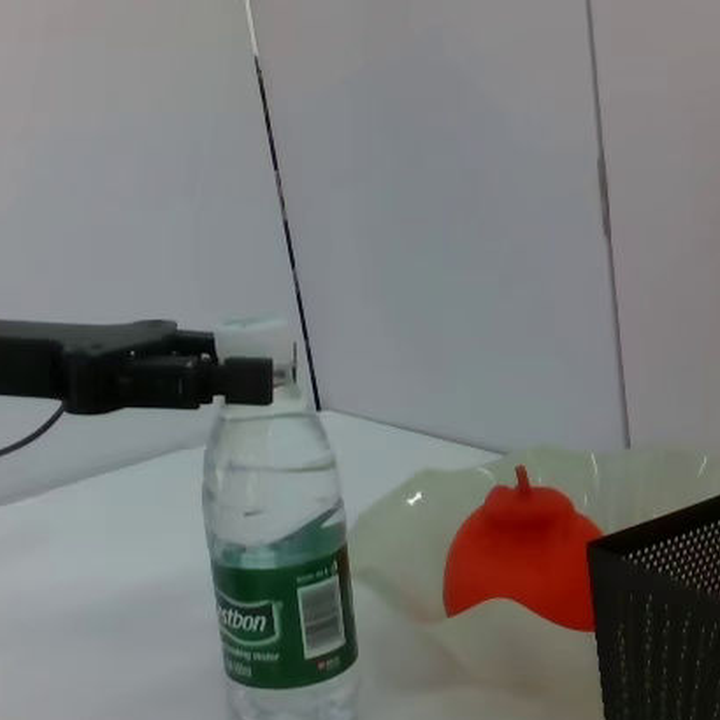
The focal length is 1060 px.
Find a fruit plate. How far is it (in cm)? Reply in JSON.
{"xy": [499, 641], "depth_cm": 44.4}
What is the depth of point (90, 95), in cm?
87.5
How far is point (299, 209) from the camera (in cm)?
95.5
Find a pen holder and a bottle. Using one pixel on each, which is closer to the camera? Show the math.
Pen holder: at (703, 631), depth: about 30.0 cm
Bottle: at (273, 508), depth: about 42.9 cm
Depths: 30.0 < 42.9
Closer to the camera: pen holder
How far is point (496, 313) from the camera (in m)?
0.76
